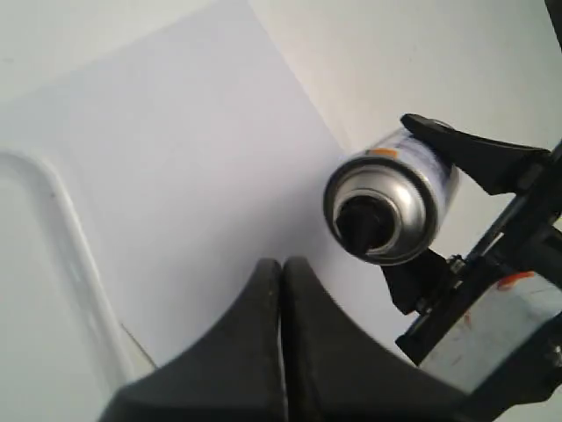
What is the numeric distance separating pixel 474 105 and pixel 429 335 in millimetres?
332

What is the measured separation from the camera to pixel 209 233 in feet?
0.943

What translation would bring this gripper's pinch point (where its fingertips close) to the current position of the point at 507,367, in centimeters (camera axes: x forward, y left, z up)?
(4.8, -8.6, -3.6)

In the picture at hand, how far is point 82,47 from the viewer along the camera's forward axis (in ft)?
0.882

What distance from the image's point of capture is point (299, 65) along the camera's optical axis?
0.352 m

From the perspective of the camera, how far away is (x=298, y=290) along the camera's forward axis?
0.316ft

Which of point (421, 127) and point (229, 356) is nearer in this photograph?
point (229, 356)

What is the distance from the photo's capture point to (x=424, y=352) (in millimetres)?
201

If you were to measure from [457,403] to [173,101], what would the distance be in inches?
10.71

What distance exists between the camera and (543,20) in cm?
57.0

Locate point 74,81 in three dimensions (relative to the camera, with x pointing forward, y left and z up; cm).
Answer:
(26.3, 12.4, 6.6)

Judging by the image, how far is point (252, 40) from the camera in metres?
0.335

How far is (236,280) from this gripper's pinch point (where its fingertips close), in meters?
0.176

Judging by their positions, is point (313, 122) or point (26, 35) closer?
point (26, 35)

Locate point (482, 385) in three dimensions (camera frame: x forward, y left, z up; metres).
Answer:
(0.174, -0.081, -0.077)

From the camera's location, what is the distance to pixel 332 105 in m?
0.362

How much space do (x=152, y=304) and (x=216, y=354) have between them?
0.687 feet

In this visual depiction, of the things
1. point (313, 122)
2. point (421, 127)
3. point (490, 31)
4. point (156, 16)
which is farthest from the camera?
point (490, 31)

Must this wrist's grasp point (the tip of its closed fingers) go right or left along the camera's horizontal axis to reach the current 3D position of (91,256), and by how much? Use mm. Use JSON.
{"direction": "left", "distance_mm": 106}

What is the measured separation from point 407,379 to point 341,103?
1.064 ft

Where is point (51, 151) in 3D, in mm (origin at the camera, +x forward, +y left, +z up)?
(246, 128, 22)

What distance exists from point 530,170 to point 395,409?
0.642 ft

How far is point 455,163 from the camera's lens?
0.232m

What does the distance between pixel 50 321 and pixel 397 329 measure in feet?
0.838

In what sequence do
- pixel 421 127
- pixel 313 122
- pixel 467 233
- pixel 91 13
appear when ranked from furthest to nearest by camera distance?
pixel 467 233 → pixel 313 122 → pixel 91 13 → pixel 421 127

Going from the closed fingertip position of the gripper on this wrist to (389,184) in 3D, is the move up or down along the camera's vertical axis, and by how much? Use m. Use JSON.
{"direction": "up", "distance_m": 0.035}

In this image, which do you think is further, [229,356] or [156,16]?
[156,16]
